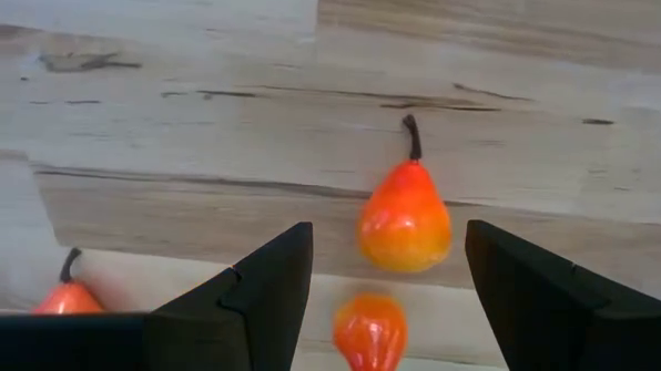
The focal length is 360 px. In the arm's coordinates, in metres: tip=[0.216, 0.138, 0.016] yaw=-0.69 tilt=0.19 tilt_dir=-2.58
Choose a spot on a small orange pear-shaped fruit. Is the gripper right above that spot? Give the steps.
Small orange pear-shaped fruit: at (405, 218)
Going straight down, the gripper lands at: (396, 232)
Error right in the image ≈ 0.002 m
Error up in the image ≈ 0.003 m
Image right, in the arm's axes = (cos(yaw), sin(yaw)) = (cos(-0.69), sin(-0.69)) = (0.771, -0.637)
Image up, in the arm's axes = (-sin(yaw), cos(yaw)) = (0.637, 0.771)
Move = error right × image right + error up × image up = 0.002 × (0.771, -0.637) + 0.003 × (0.637, 0.771) = (0.003, 0.001) m
Goal = tip + move = (0.216, 0.138) + (0.003, 0.001) = (0.219, 0.139) m
Length of the move = √(0.003² + 0.001²) = 0.003 m
Lined up (within 0.02 m)? 0.003 < 0.02, so yes
